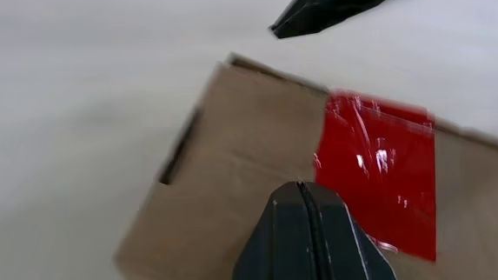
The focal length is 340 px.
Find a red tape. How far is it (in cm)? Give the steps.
Position in the image: (383, 170)
Edges: (315, 177), (434, 177)
Apparent span = 434 − 315 = 119 px
True span ≈ 3.8 cm
Distance from the camera = focal length × true span ÷ apparent span = 340 × 3.8 ÷ 119 = 10.9 cm
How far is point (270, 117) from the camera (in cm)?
11.8
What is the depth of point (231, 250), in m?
0.091
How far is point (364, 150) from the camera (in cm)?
11.3
